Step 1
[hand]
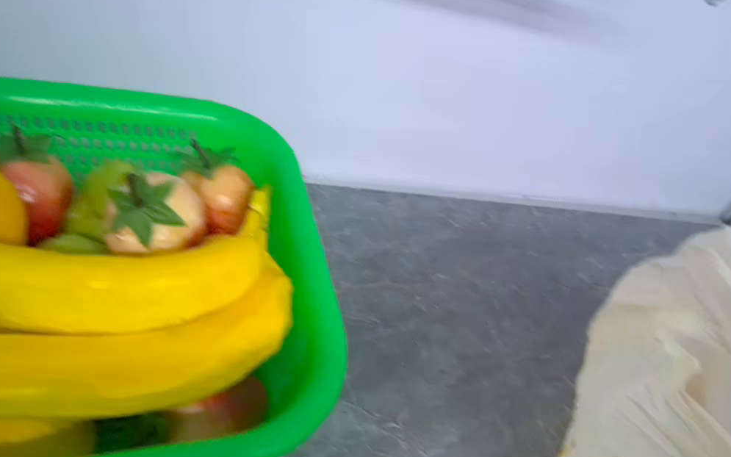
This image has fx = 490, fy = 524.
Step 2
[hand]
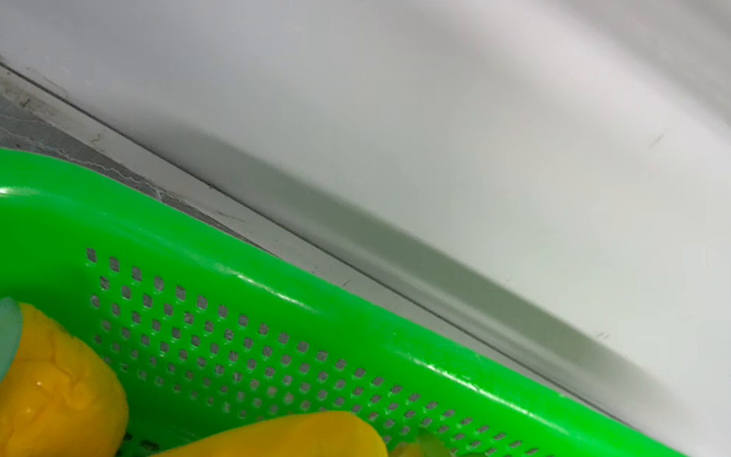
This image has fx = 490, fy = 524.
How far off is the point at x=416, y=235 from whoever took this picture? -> Its depth is about 26.5 centimeters.
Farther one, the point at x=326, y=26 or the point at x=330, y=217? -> I'd go with the point at x=330, y=217.
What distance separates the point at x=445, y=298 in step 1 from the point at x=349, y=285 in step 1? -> About 9.2 centimeters apart.
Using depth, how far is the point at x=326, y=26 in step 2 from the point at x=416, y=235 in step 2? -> My estimate is 10.4 centimeters.
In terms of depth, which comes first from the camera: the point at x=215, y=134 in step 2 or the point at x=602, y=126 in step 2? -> the point at x=602, y=126 in step 2
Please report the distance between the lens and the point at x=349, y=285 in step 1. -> Roughly 43.9 centimeters from the viewpoint.
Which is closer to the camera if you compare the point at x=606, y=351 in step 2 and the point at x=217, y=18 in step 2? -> The point at x=217, y=18 in step 2 is closer.
